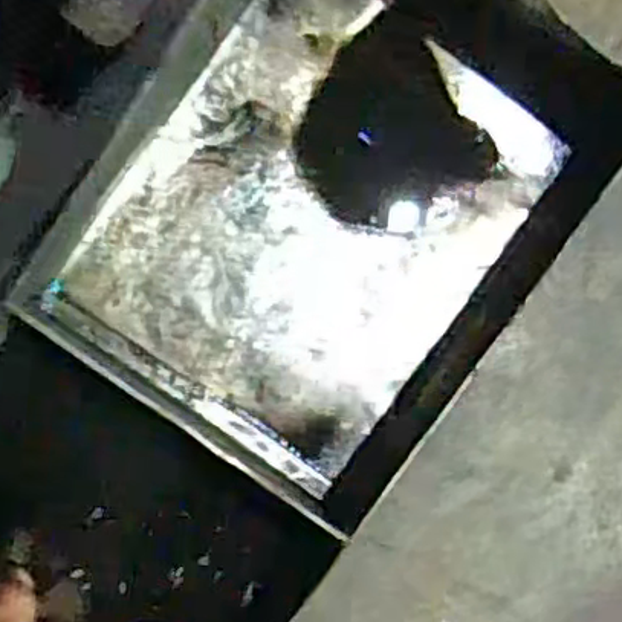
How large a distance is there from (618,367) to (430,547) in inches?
11.24

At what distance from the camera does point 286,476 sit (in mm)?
719

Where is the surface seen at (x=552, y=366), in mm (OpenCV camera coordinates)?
(258, 60, 1069)

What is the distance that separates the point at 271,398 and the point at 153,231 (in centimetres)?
14.9

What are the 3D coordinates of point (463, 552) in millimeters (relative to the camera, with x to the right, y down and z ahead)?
(164, 260, 1047)

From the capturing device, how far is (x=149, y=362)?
2.329 feet

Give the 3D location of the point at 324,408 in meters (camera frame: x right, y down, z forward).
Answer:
(0.010, 0.073, 0.734)

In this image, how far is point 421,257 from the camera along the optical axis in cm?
74.3

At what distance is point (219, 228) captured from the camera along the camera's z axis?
28.66 inches

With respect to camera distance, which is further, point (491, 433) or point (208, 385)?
point (491, 433)

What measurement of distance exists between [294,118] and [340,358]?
18.0 cm

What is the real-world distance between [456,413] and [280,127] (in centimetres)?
43.1

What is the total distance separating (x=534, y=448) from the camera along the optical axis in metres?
1.058

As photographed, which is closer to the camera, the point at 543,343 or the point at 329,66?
the point at 329,66

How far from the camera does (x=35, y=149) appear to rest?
87.8cm

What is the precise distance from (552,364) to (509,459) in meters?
0.112

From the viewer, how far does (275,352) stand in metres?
0.731

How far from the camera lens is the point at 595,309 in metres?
1.091

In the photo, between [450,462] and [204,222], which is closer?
[204,222]

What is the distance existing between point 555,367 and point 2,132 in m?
0.609

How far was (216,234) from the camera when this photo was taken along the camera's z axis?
0.727m
